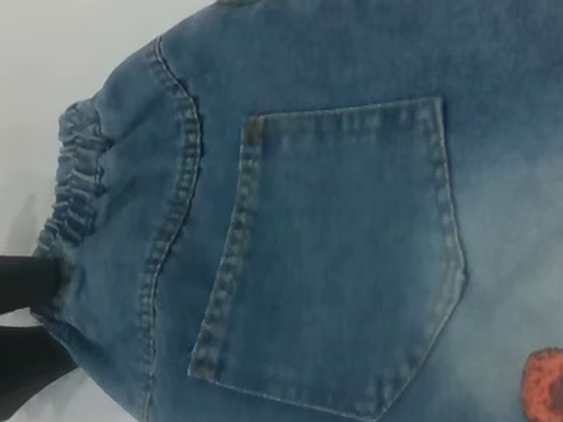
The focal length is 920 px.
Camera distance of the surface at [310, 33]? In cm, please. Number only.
33.6
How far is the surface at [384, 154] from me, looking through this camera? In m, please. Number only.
0.311
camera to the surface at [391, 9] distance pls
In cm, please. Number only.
31.3
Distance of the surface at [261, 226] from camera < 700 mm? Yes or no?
Yes.
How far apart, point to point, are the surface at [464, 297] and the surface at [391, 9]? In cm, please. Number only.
10.1
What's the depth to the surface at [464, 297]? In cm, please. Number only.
27.9
